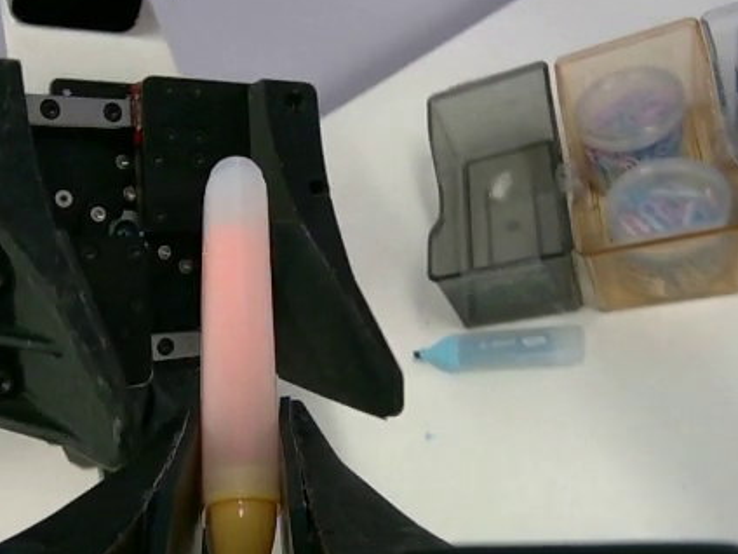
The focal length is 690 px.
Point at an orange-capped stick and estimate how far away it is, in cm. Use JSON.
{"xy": [239, 349], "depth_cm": 13.5}
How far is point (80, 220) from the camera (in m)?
0.223
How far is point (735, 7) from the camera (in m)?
0.383
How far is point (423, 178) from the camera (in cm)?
53.1
